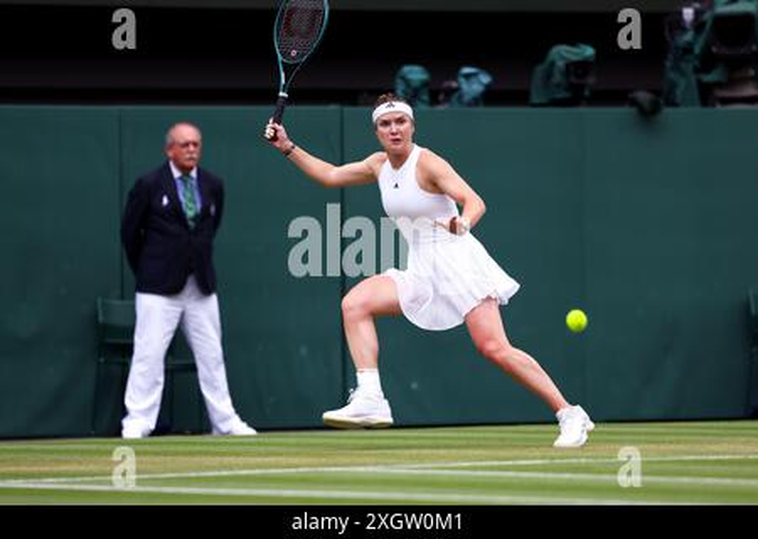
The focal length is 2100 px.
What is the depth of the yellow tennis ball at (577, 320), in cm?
1643.8
